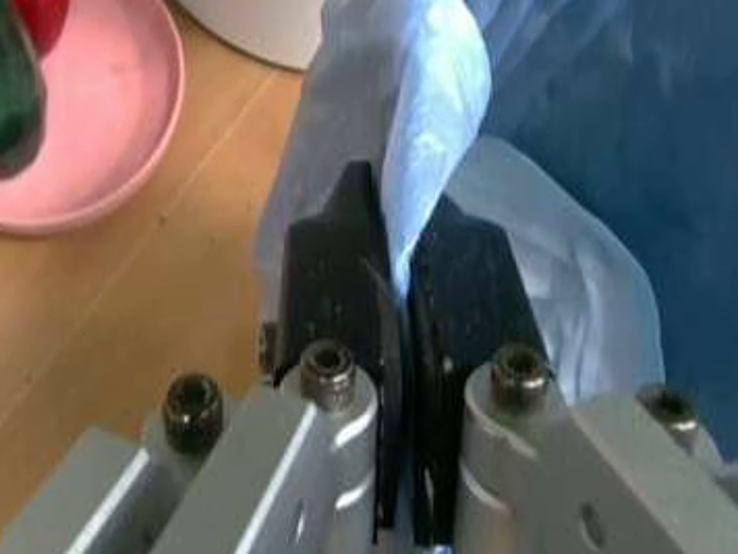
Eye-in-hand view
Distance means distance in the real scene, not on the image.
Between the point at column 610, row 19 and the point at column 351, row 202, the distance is 12.9 cm.
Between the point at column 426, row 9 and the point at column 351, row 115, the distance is 2.8 cm.
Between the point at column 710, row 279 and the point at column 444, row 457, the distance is 20.6 cm.
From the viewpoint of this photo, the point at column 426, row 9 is 11.0 cm away.
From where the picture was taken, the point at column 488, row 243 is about 11.5 cm away.
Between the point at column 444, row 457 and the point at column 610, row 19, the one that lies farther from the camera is the point at column 610, row 19.
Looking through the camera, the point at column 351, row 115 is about 13.3 cm away.
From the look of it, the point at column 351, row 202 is 11.9 cm from the camera.
